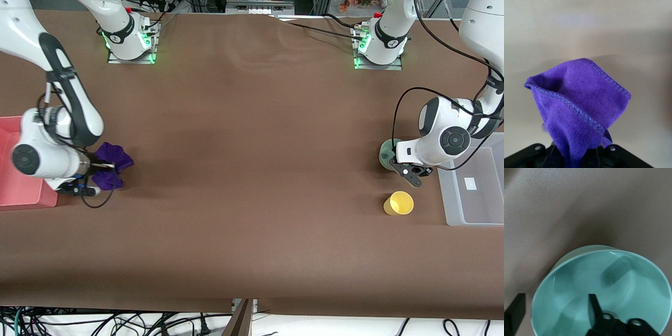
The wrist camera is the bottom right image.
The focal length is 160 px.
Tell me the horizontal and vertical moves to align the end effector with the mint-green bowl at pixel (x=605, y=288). 2 inches right and 0 inches up
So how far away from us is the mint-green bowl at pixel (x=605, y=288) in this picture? Approximately 7 inches
